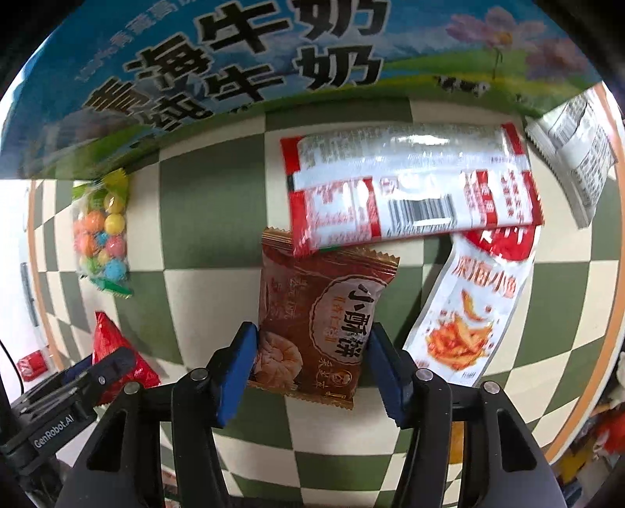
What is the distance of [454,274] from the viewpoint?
0.11 meters

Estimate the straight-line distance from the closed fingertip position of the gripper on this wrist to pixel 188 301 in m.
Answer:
0.09

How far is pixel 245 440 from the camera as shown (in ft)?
0.52

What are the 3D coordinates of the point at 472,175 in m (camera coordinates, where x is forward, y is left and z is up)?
(0.097, -0.079, 0.044)

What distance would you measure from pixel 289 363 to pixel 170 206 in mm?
118

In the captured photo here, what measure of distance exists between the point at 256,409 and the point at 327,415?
5.4 cm

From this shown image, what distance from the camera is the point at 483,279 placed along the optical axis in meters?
0.11

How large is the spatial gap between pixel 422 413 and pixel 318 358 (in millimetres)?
63

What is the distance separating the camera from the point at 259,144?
0.378ft

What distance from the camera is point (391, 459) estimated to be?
5.65 inches

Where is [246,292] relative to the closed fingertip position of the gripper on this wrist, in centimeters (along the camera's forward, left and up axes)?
(0.1, 4.1, 1.9)

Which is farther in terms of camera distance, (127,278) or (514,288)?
(127,278)

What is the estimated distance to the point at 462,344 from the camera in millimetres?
113

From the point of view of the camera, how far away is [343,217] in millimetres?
105

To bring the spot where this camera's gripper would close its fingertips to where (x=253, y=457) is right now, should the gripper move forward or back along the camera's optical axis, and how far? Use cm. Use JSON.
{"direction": "forward", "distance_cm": 3.5}

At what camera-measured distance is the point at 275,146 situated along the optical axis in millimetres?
115

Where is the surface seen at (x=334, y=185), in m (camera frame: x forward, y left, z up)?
(0.105, -0.008, 0.035)

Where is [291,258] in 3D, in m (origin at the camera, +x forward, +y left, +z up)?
(0.109, 0.012, 0.001)

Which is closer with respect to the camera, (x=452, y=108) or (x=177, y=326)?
(x=452, y=108)

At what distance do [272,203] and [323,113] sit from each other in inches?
2.19

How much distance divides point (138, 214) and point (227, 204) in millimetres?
80

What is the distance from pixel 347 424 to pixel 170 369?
0.15m

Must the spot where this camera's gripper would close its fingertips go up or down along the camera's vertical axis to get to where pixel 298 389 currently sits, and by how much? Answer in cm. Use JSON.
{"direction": "down", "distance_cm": 3.0}

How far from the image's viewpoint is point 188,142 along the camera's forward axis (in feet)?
0.40
